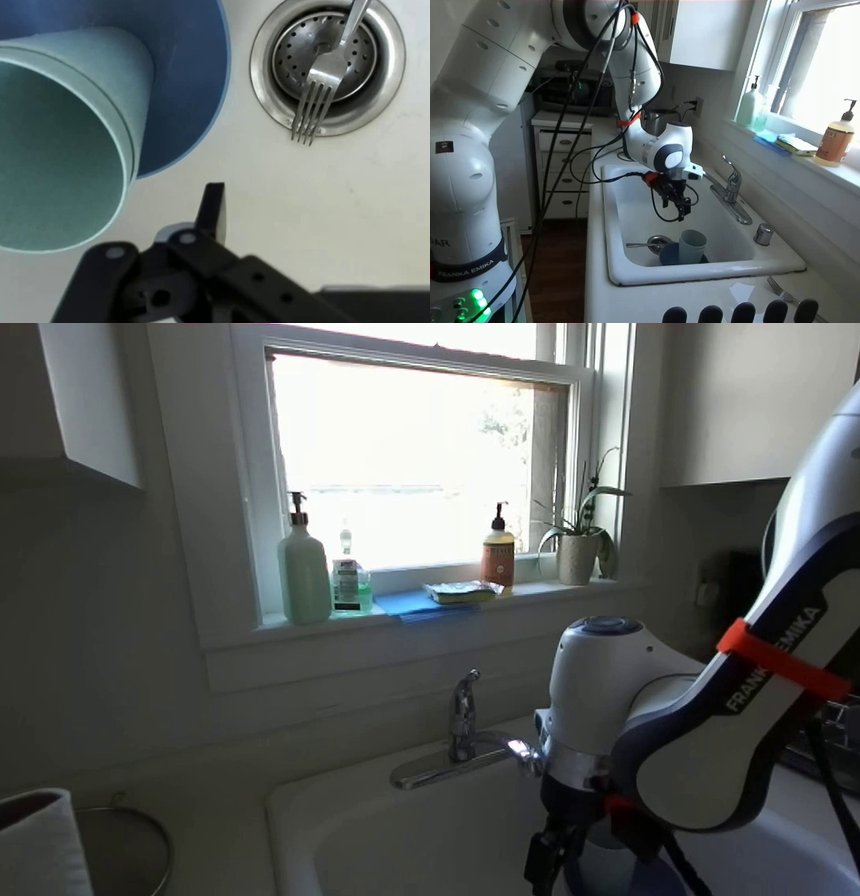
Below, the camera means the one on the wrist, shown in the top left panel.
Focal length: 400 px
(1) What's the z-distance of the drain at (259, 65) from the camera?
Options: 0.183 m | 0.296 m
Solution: 0.296 m
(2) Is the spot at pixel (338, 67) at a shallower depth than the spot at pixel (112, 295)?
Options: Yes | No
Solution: No
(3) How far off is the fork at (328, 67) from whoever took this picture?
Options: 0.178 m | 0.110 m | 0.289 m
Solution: 0.289 m
